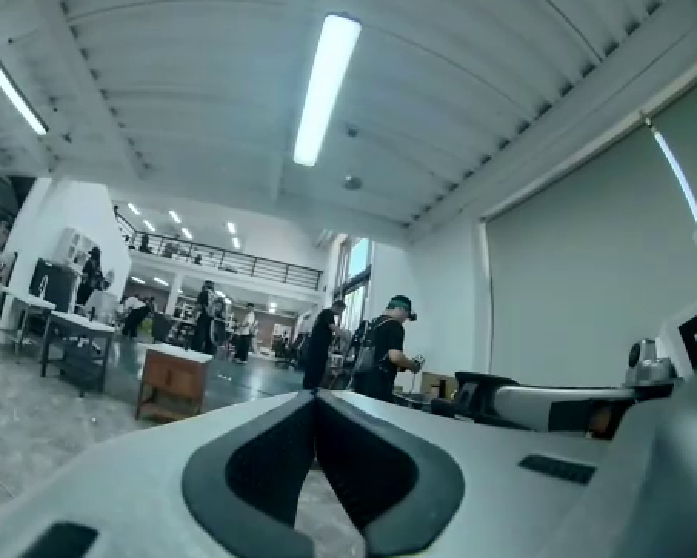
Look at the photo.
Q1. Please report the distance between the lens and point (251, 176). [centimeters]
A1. Close to 237.8 cm.

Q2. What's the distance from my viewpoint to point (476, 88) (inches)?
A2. About 50.5 in from the camera.

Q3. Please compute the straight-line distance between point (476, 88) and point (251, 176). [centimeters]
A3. Somewhere around 230.2 cm.

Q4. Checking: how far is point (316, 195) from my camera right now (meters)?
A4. Roughly 2.733 m from the viewpoint.

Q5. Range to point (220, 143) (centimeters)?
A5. Close to 187.7 cm.

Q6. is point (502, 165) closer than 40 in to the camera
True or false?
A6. False.

